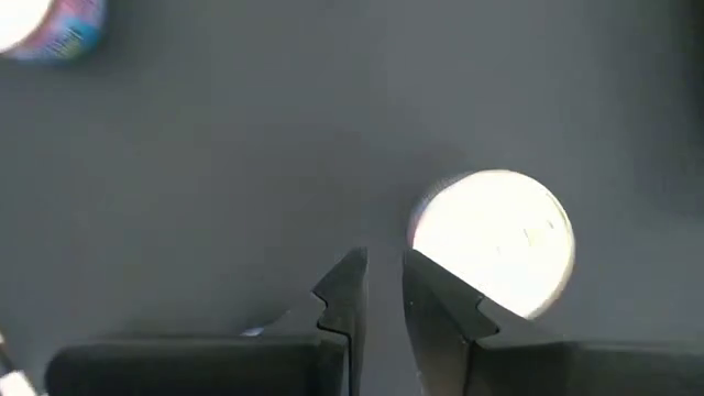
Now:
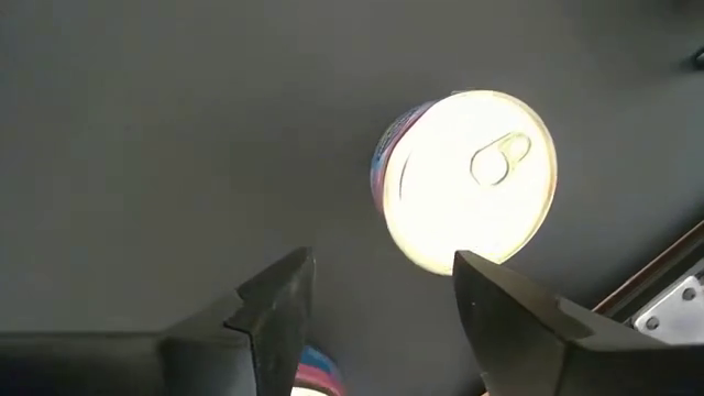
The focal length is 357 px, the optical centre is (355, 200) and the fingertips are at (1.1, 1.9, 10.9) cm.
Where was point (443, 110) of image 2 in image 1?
[479, 183]
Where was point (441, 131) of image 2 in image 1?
[473, 198]
